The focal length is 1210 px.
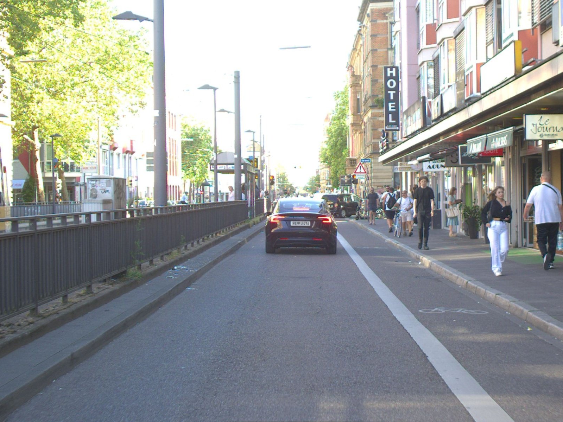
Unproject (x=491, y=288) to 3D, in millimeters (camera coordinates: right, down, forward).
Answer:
(3494, 1282, 20010)

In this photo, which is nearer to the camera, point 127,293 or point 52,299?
point 52,299

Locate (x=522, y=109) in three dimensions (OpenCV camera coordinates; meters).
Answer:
(4.93, -2.07, 24.65)

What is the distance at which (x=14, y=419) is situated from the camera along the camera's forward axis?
7760mm

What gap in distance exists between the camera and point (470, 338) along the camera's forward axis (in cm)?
1373

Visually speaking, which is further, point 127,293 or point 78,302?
point 127,293

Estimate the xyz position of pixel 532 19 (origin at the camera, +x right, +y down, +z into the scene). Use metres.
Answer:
(5.80, -4.40, 27.75)

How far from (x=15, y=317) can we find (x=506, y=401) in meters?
4.20

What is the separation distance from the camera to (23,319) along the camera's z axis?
10.6m

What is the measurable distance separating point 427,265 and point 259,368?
18.6m

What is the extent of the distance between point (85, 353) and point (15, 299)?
870 mm

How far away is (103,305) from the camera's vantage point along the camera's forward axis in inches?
556

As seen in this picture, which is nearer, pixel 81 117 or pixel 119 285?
pixel 119 285

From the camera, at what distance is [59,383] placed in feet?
29.9

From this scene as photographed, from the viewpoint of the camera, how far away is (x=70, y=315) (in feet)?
41.9

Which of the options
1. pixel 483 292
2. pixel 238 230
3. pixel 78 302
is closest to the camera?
pixel 78 302

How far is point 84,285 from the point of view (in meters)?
13.4

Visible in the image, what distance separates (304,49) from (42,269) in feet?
167

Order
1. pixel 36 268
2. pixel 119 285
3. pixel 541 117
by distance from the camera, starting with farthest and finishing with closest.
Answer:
pixel 541 117 → pixel 119 285 → pixel 36 268

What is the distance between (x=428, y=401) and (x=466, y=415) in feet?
1.93

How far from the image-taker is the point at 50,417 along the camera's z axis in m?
8.36

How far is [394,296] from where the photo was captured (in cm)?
1988

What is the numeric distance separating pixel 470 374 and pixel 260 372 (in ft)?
6.14
